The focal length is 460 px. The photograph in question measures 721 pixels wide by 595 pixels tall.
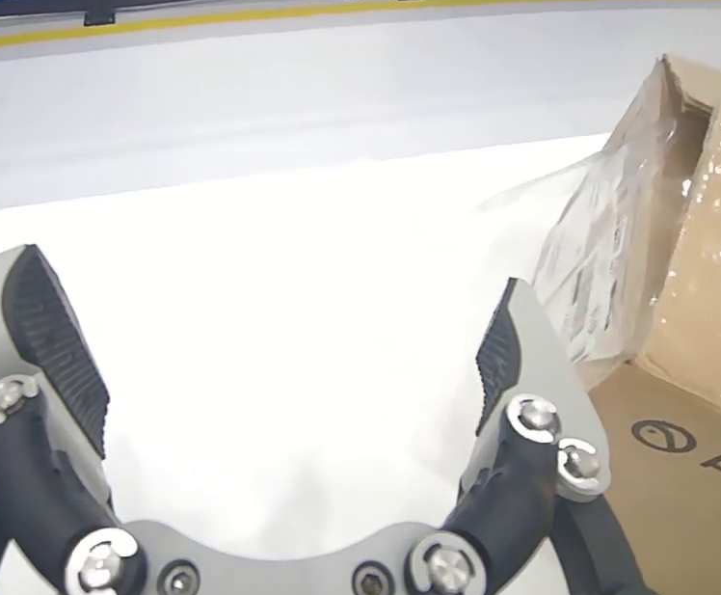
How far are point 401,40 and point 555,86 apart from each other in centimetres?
65.8

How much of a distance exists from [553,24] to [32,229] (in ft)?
8.346

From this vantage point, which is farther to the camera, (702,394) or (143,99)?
(143,99)

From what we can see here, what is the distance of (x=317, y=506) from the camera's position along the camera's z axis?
10.72 inches

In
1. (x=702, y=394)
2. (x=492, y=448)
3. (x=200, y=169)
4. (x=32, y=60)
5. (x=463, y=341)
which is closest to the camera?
(x=492, y=448)

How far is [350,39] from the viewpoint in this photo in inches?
76.44

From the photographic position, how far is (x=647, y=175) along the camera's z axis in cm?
22.1

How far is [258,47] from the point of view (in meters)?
1.827

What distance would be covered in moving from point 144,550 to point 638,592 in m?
0.073

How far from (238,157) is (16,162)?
0.720 meters

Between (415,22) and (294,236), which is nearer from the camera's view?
(294,236)

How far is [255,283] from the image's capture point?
1.160ft

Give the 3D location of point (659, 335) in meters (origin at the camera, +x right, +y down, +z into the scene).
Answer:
(0.093, 0.012, 0.160)

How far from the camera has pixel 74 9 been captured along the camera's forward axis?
1.767m

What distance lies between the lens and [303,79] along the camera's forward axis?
1722 mm

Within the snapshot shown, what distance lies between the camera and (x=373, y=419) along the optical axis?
0.308 m

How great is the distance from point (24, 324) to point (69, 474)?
0.105ft

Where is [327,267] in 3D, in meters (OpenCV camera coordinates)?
(-0.026, -0.024, 0.372)

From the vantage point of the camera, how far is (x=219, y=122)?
1.511m

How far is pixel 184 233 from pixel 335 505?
9.35 inches

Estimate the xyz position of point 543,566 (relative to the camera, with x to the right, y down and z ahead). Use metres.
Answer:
(0.097, 0.145, 0.272)

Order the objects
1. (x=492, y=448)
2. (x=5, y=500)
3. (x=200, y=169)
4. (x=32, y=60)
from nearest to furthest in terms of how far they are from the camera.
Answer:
(x=5, y=500) < (x=492, y=448) < (x=200, y=169) < (x=32, y=60)

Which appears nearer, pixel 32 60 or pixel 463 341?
pixel 463 341
